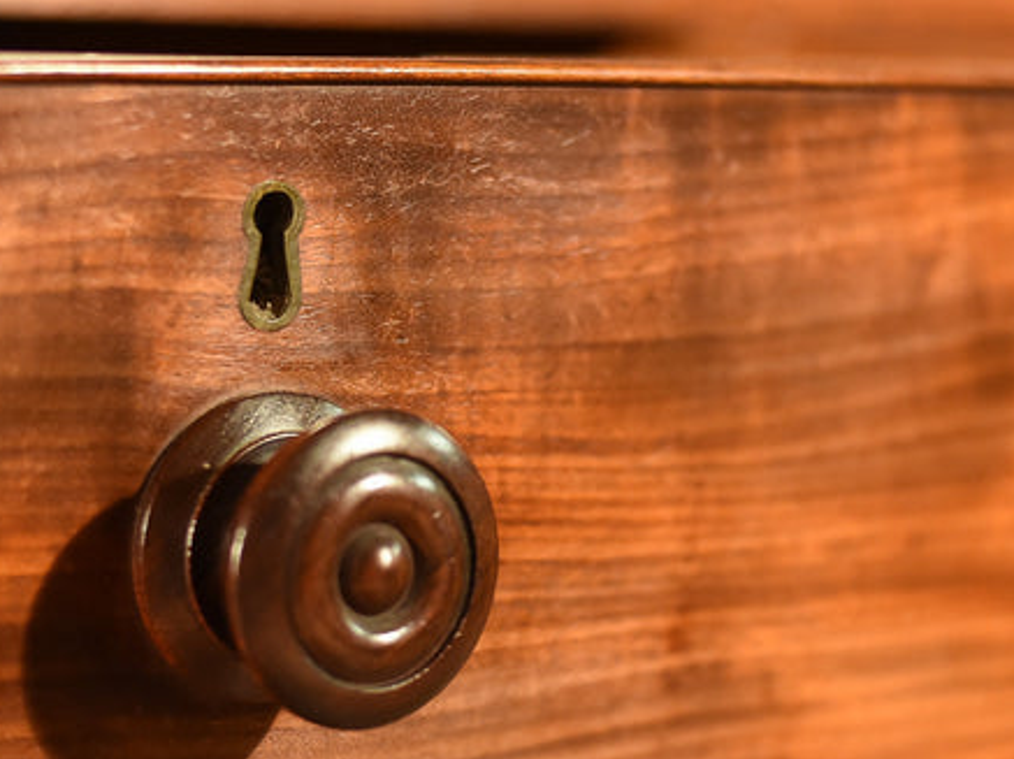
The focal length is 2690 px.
From where the picture was taken, point 618,660 is about 44.2 cm away.
The camera's distance to the keyhole at 272,256 comes out to 40.6 cm.
By my estimate, point 657,242 is 43.5 cm from the camera.
The range from the camera to point 947,567 is 47.7 cm.
From point 657,242 to the keyhole at 272,256 it is 6.6 cm.
Point 973,100 has a depth from the camera of 46.2 cm.
